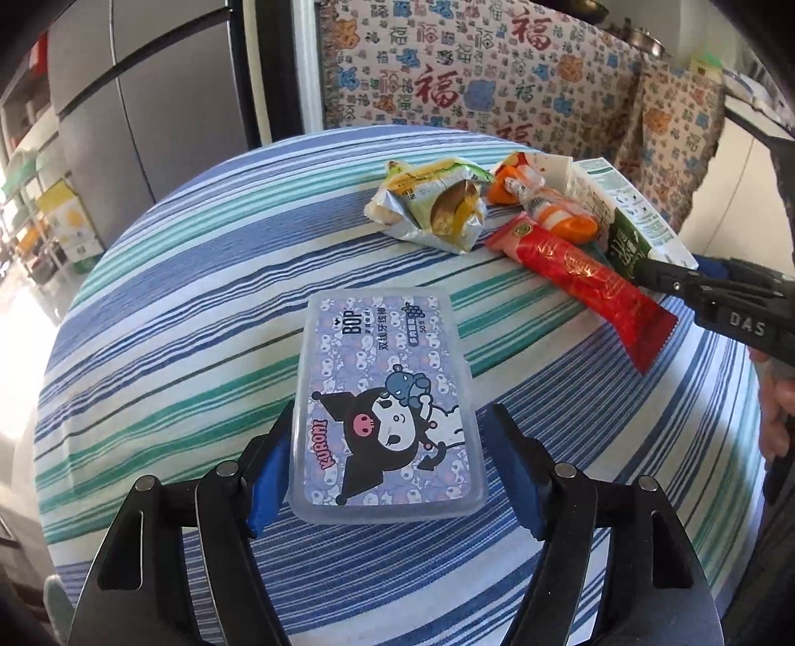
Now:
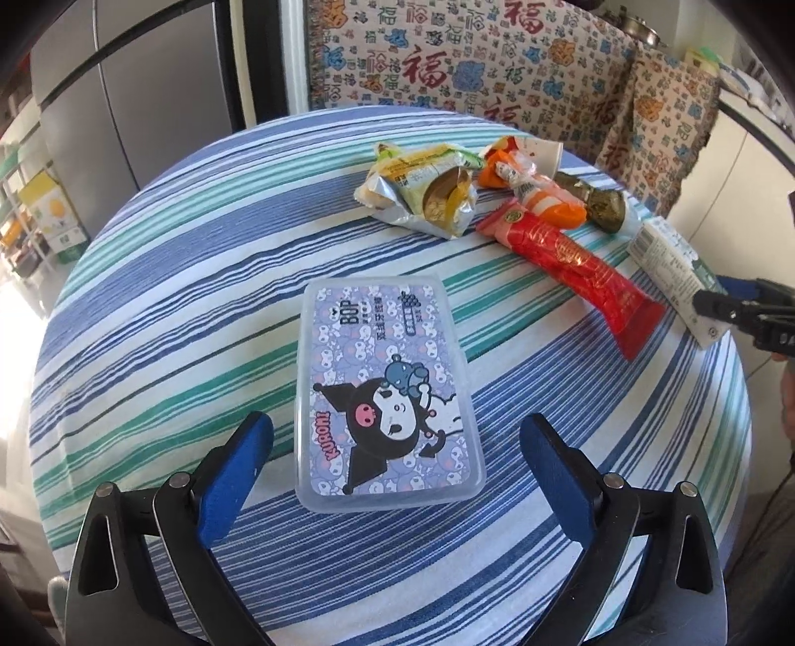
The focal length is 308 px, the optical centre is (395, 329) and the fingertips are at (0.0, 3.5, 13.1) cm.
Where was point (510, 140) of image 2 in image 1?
[519, 156]
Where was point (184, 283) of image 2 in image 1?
[193, 294]
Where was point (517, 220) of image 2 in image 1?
[526, 233]
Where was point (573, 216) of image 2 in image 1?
[583, 229]
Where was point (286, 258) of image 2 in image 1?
[295, 272]
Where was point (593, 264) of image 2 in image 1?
[602, 275]
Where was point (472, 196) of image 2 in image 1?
[481, 211]
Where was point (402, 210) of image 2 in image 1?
[410, 225]
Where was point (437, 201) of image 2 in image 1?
[445, 214]
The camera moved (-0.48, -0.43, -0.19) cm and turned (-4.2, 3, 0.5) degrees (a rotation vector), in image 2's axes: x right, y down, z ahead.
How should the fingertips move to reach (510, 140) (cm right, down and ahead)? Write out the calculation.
In image 1: (519, 156)
Lens distortion: too large to triangulate
Depth ≈ 23.0 cm
Right of the camera ≈ 10.5 cm
Down from the camera ≈ -17.4 cm
Offset = (right, down, depth) - fingertips = (10.5, -17.4, 23.0) - (0.0, 3.5, 13.1) = (10.5, -20.9, 9.9) cm
Is that point where the fingertips would close? no
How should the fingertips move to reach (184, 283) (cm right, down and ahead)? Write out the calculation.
In image 1: (193, 294)
Lens distortion: too large to triangulate
Depth ≈ 15.9 cm
Right of the camera ≈ -13.3 cm
Down from the camera ≈ -2.9 cm
Offset = (right, down, depth) - fingertips = (-13.3, -2.9, 15.9) - (0.0, 3.5, 13.1) = (-13.3, -6.4, 2.8) cm
Is that point where the fingertips would close? no
